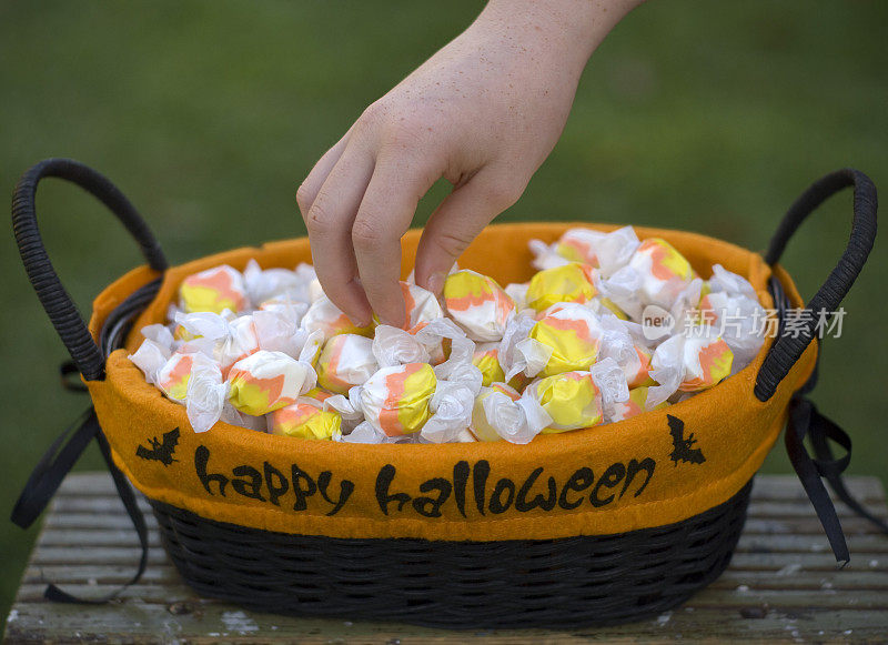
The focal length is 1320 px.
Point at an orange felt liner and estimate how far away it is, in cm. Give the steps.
Position in the image: (448, 473)
Edges: (110, 440), (781, 423)
Span in pixels = sqrt((781 - 110)**2 + (440 - 423)**2) = 671 px
Actual span ~ 25.4 cm
Depth = focal length * actual span / span in pixels = 1320 * 25.4 / 671 = 50.0 cm
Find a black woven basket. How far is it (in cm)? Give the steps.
Position in the image: (457, 571)
Edges: (173, 562), (719, 571)
Span in pixels = sqrt((719 - 173)**2 + (571 - 562)**2) = 546 px
Actual span ~ 21.9 cm
Depth = focal length * actual span / span in pixels = 1320 * 21.9 / 546 = 52.9 cm
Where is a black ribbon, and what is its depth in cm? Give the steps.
Position in the image: (53, 480)
Edges: (64, 431), (100, 604)
Span in pixels = sqrt((100 - 64)**2 + (604 - 431)**2) = 177 px
Actual span ~ 7.4 cm
Depth = focal length * actual span / span in pixels = 1320 * 7.4 / 177 = 55.2 cm
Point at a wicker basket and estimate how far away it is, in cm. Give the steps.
Position in the image: (400, 546)
Edges: (53, 453), (833, 513)
Span in pixels = sqrt((833 - 53)**2 + (513 - 453)**2) = 782 px
Actual span ~ 31.2 cm
Depth = focal length * actual span / span in pixels = 1320 * 31.2 / 782 = 52.7 cm
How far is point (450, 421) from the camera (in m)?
0.499
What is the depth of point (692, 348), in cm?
52.5
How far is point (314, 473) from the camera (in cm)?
48.8
